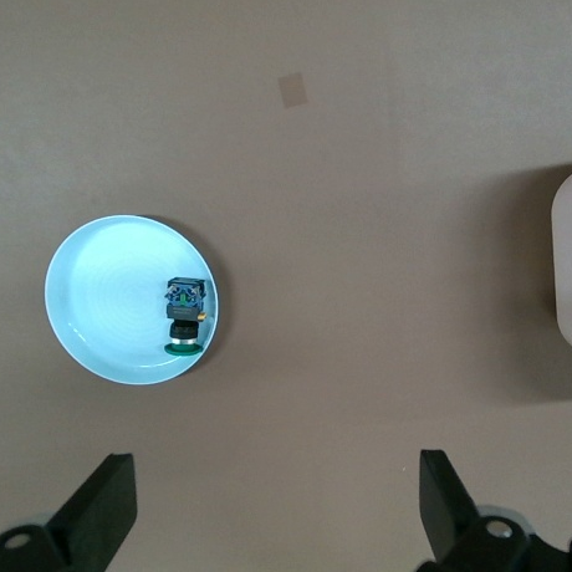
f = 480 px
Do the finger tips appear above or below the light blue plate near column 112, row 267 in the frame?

The finger tips appear below the light blue plate near column 112, row 267 in the frame.

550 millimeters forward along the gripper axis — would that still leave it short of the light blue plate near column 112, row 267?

No

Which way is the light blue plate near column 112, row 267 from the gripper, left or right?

I'd say left.

